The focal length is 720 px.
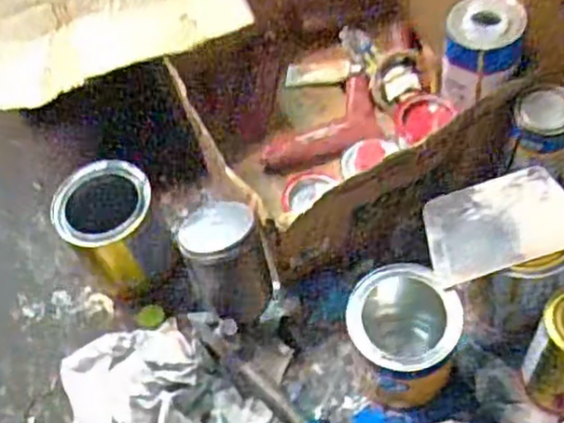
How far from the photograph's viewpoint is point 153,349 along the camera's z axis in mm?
793

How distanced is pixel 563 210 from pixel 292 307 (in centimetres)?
30.6

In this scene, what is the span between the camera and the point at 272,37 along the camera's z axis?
1.003 m

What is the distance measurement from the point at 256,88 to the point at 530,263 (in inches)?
19.52

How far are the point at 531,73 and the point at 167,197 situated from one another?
18.08 inches

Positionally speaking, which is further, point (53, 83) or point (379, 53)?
point (379, 53)

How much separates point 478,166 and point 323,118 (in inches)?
9.94

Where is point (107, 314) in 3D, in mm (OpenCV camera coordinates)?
(-204, 120, 851)

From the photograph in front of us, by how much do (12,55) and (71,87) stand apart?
8.4cm

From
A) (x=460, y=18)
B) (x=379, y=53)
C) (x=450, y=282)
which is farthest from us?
(x=379, y=53)

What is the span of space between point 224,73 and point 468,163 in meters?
0.393

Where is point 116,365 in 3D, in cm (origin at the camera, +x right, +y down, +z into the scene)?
(-17.9, 16.6, 78.5)

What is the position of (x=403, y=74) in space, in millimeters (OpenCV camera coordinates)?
(157, -178, 925)

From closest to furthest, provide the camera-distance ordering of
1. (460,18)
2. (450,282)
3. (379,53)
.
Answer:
(450,282)
(460,18)
(379,53)

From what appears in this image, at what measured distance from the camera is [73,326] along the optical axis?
33.29 inches

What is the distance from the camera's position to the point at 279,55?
1006mm

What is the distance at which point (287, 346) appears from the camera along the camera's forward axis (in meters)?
0.784

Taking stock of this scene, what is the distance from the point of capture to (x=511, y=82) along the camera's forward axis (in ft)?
2.483

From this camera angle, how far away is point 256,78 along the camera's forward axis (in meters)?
1.009

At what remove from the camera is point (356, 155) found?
0.809 metres

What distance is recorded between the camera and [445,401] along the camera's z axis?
28.63 inches

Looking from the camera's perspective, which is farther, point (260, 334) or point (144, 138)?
point (144, 138)
